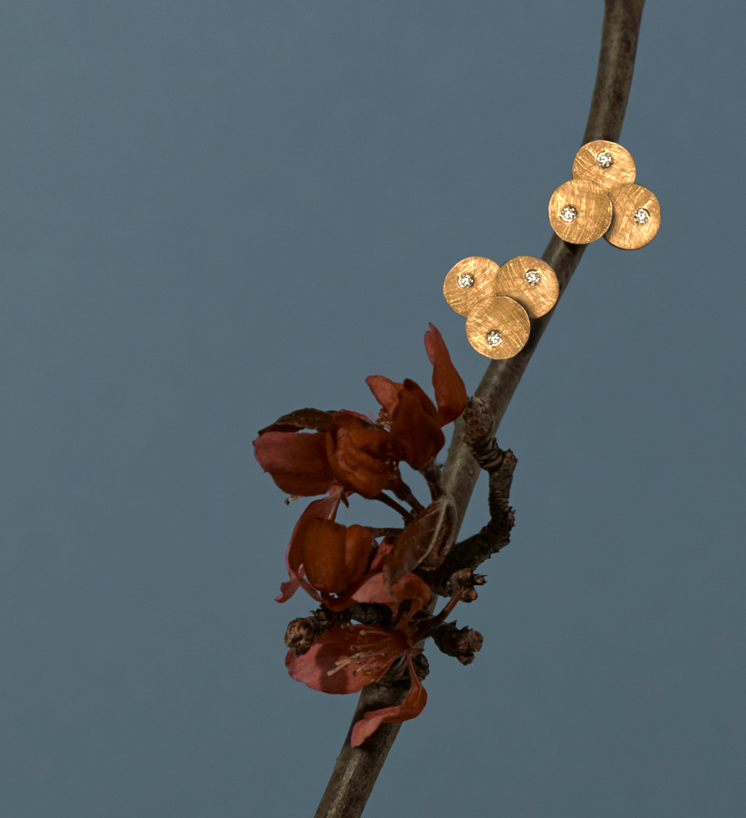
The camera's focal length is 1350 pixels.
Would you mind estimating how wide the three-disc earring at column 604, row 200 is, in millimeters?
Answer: 12
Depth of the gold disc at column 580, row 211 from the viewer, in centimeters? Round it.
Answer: 16
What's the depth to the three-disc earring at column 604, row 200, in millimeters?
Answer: 159
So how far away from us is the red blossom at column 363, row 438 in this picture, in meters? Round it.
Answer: 0.12
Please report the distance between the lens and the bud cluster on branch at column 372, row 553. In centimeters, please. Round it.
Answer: 13
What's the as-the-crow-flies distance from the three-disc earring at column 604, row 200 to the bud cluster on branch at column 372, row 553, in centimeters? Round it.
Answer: 6
